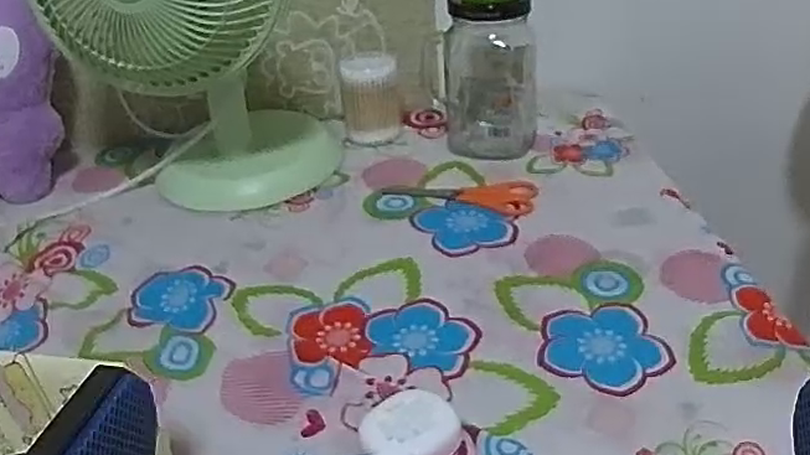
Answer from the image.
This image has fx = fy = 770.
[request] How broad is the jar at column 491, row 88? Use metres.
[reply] 0.082
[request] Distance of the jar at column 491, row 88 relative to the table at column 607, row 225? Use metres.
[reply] 0.161
